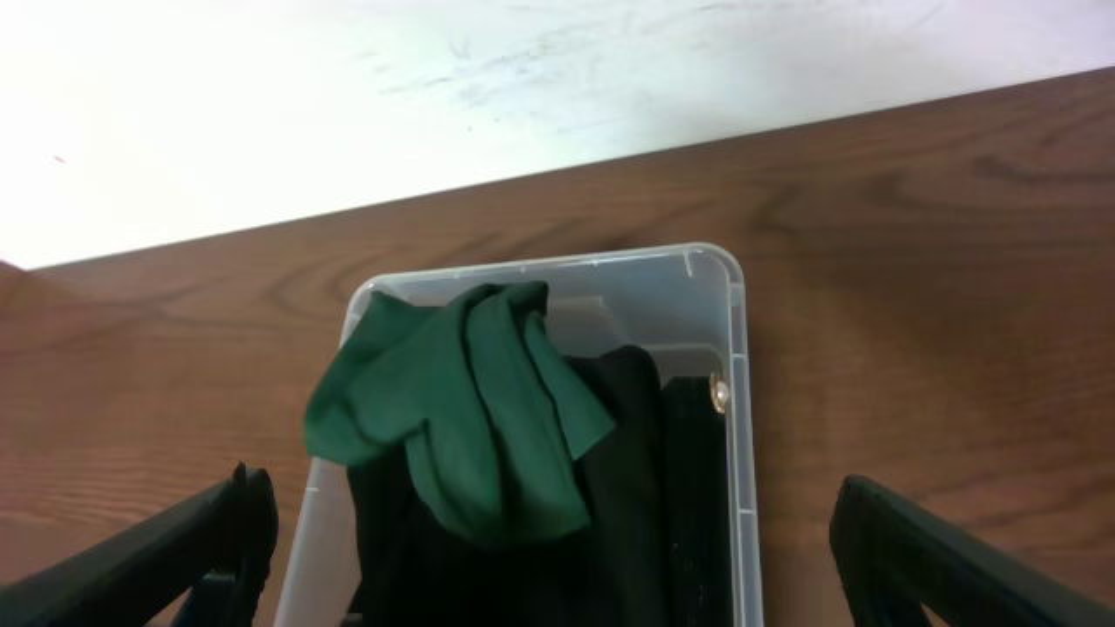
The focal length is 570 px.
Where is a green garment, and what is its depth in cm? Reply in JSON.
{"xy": [450, 382], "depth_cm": 32.1}
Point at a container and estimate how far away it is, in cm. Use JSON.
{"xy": [652, 296], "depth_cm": 40.5}
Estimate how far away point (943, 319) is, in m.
0.40
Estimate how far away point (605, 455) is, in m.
0.30
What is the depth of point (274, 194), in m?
0.64
